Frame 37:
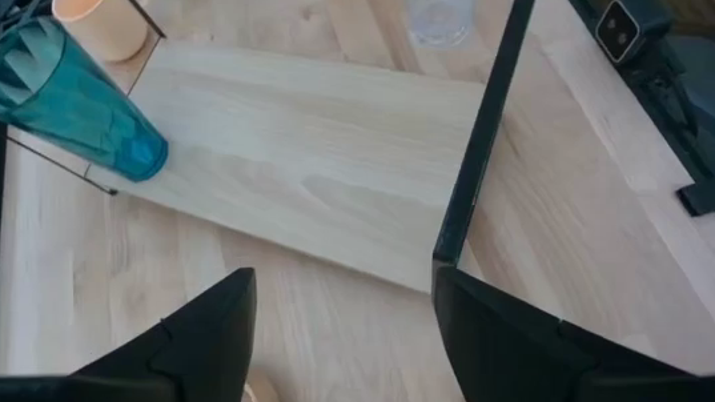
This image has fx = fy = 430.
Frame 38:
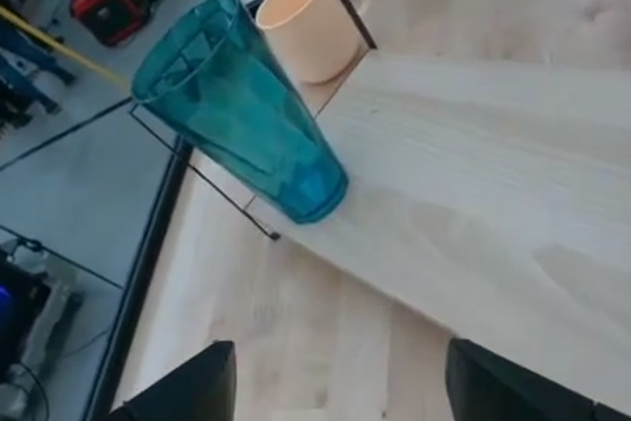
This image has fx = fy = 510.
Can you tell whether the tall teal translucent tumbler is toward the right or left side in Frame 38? left
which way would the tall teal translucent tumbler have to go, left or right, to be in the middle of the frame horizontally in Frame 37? right
